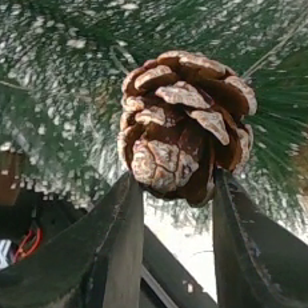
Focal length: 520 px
grip width for the pine cone @ (183, 125)	3.5 centimeters
